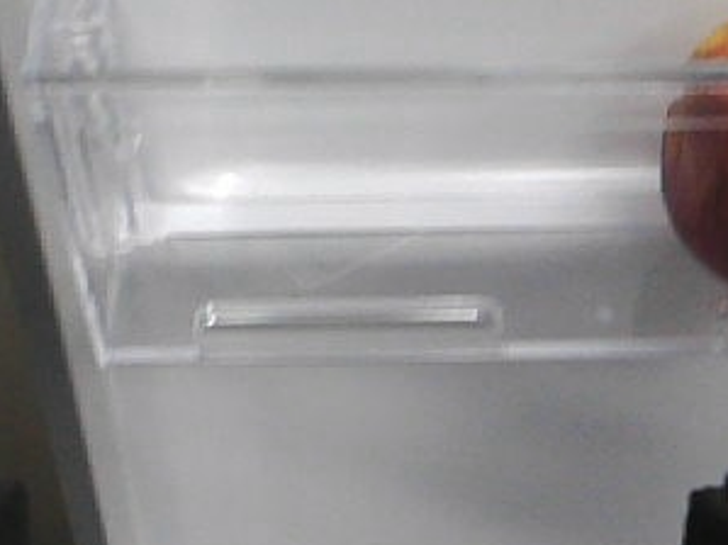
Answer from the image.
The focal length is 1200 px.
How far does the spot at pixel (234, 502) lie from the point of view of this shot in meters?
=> Around 0.444 m.
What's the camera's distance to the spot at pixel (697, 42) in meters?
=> Close to 0.342 m.
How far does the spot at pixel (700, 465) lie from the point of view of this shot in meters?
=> Maybe 0.448 m.
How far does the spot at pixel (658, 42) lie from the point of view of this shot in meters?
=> Roughly 0.342 m from the viewpoint.
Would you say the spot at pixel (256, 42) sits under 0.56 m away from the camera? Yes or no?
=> yes
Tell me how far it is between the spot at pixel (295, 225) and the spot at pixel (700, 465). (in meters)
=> 0.191 m
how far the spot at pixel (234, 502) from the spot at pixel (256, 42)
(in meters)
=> Just about 0.186 m.
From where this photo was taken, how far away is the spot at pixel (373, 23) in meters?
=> Depth: 0.333 m.
